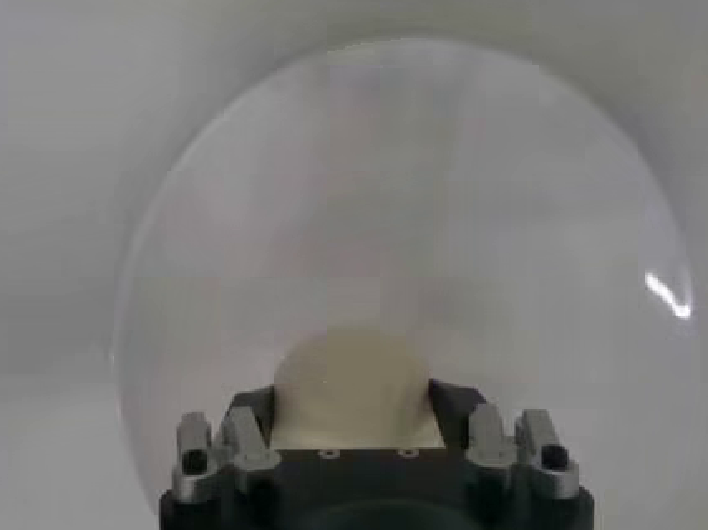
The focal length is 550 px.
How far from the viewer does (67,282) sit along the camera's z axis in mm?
260

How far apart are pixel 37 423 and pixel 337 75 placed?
224mm

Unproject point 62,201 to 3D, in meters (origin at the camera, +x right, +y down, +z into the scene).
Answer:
(-0.142, -0.031, 0.259)

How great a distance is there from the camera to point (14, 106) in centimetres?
25.3

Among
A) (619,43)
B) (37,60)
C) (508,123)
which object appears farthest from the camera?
(619,43)

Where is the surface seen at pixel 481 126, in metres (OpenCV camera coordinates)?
(0.067, -0.073, 0.294)

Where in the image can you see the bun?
[349, 381]

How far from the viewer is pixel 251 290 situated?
0.276 m

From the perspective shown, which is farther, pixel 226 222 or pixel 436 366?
pixel 436 366

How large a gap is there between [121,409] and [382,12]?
243mm

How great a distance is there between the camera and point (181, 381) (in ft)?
0.871

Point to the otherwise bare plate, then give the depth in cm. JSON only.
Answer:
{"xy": [425, 191], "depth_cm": 29.7}

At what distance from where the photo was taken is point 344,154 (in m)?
0.282

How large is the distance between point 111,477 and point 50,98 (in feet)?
0.621

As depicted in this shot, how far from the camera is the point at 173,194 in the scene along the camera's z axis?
0.261 m

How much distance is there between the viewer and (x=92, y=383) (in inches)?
10.39

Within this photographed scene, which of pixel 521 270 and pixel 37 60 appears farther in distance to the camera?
pixel 521 270

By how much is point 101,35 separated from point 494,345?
0.261 metres

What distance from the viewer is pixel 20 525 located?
257 millimetres
